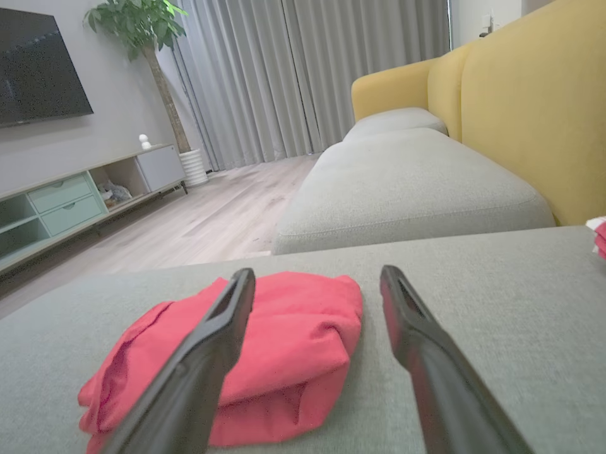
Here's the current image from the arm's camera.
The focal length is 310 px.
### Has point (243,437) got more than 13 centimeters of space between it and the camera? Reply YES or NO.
YES.

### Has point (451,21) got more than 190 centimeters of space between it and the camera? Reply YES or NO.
YES.

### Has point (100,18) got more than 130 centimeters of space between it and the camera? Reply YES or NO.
YES.

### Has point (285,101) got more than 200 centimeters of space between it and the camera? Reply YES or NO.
YES.

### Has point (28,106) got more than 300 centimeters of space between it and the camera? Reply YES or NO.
NO.

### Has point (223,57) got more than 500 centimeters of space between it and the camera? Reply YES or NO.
NO.

